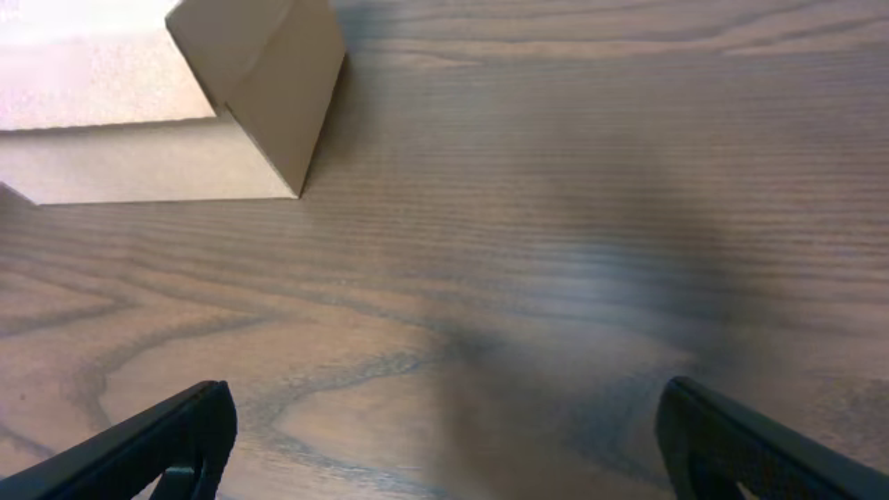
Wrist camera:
In the eye-in-hand camera, the up/down gap between the gripper's aim and the cardboard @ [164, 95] is 52 mm up.
The approach depth from the fingertips to the cardboard is about 121 mm.
The cardboard is positioned to the gripper's left.
